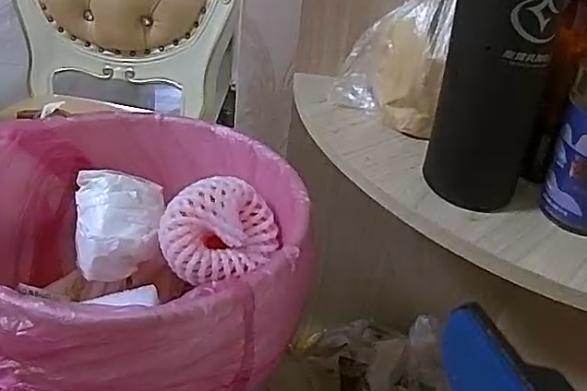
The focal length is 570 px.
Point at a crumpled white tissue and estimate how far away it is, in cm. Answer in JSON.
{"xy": [114, 220], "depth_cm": 38.7}
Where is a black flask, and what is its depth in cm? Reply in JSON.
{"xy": [502, 27], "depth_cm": 27.0}
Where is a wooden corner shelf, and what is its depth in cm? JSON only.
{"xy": [516, 248], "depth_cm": 28.9}
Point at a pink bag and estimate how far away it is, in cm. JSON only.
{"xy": [119, 331], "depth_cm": 25.4}
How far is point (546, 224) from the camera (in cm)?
30.7
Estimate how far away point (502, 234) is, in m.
0.301
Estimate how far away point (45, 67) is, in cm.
116.2
